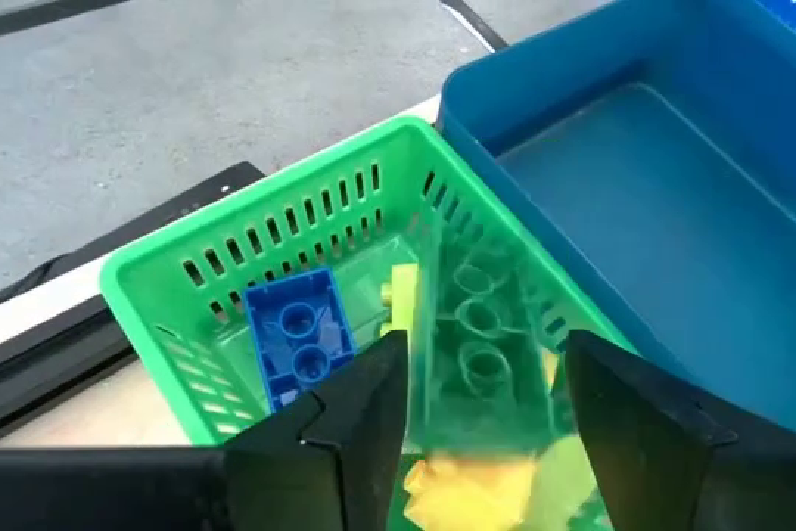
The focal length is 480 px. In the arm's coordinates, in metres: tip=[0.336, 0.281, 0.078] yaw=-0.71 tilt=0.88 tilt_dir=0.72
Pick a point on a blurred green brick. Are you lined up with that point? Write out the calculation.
Blurred green brick: pixel (478, 317)
Spot straight below the gripper: (478, 378)
Error right in the picture ≈ 0.001 m
Error up in the picture ≈ 0.020 m
Picture right, in the arm's axes = (cos(yaw), sin(yaw)) = (cos(-0.71), sin(-0.71)) = (0.758, -0.652)
Picture up, in the arm's axes = (-sin(yaw), cos(yaw)) = (0.652, 0.758)
Move = error right × picture right + error up × picture up = 0.001 × (0.758, -0.652) + 0.020 × (0.652, 0.758) = (0.014, 0.015) m
New position = tip + move = (0.336, 0.281) + (0.014, 0.015) = (0.350, 0.296) m
Length of the move = √(0.014² + 0.015²) = 0.021 m
Lined up (within 0.02 m)? 0.021 ≥ 0.02, so no
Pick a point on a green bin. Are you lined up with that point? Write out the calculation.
Green bin: pixel (242, 236)
Spot straight below the gripper: (478, 378)
Error right in the picture ≈ -0.074 m
Error up in the picture ≈ 0.049 m
Picture right, in the arm's axes = (cos(yaw), sin(yaw)) = (cos(-0.71), sin(-0.71)) = (0.758, -0.652)
Picture up, in the arm's axes = (-sin(yaw), cos(yaw)) = (0.652, 0.758)
Move = error right × picture right + error up × picture up = -0.074 × (0.758, -0.652) + 0.049 × (0.652, 0.758) = (-0.024, 0.085) m
New position = tip + move = (0.336, 0.281) + (-0.024, 0.085) = (0.312, 0.366) m
Length of the move = √((-0.024)² + 0.085²) = 0.088 m
Lined up (within 0.02 m)? 0.088 ≥ 0.02, so no
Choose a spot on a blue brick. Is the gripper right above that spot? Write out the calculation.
Blue brick: pixel (298, 332)
Spot straight below the gripper: (478, 378)
Error right in the picture ≈ -0.054 m
Error up in the picture ≈ 0.026 m
Picture right, in the arm's axes = (cos(yaw), sin(yaw)) = (cos(-0.71), sin(-0.71)) = (0.758, -0.652)
Picture up, in the arm's axes = (-sin(yaw), cos(yaw)) = (0.652, 0.758)
Move = error right × picture right + error up × picture up = -0.054 × (0.758, -0.652) + 0.026 × (0.652, 0.758) = (-0.024, 0.055) m
New position = tip + move = (0.336, 0.281) + (-0.024, 0.055) = (0.312, 0.336) m
Length of the move = √((-0.024)² + 0.055²) = 0.060 m
Lined up (within 0.02 m)? 0.060 ≥ 0.02, so no
